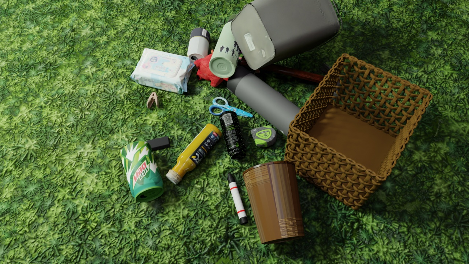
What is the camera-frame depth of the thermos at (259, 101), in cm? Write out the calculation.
Opposite edges: (232, 76), (291, 121)
Actual size parallel to the image plane: about 21.2 cm
Size in the image = sqrt((291 - 232)^2 + (121 - 76)^2) = 74 px
Focal length: about 340 px
Depth = focal length * actual size / size in the image = 340 * 21.2 / 74 = 97.4 cm
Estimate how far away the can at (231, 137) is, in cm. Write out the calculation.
Opposite edges: (226, 111), (238, 159)
Actual size parallel to the image plane: about 13.7 cm
Size in the image = sqrt((238 - 226)^2 + (159 - 111)^2) = 49 px
Depth = focal length * actual size / size in the image = 340 * 13.7 / 49 = 95.1 cm
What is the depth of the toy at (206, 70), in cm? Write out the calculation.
Opposite edges: (201, 58), (216, 86)
Actual size parallel to the image plane: about 9.9 cm
Size in the image = sqrt((216 - 201)^2 + (86 - 58)^2) = 32 px
Depth = focal length * actual size / size in the image = 340 * 9.9 / 32 = 105.2 cm
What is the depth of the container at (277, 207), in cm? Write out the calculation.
Opposite edges: (267, 162), (283, 241)
Actual size parallel to the image plane: about 19.0 cm
Size in the image = sqrt((283 - 267)^2 + (241 - 162)^2) = 81 px
Depth = focal length * actual size / size in the image = 340 * 19.0 / 81 = 79.8 cm
